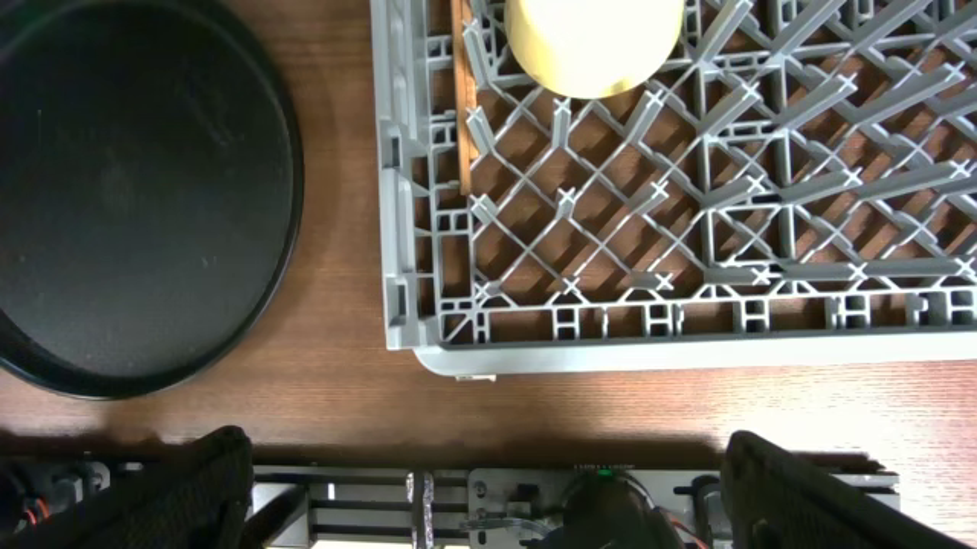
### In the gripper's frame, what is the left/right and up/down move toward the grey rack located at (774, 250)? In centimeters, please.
Right: 21.1 centimeters and down: 6.4 centimeters

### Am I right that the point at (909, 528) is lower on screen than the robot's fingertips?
Yes

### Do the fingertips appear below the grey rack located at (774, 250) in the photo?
Yes

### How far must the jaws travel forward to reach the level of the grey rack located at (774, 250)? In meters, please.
0.264 meters

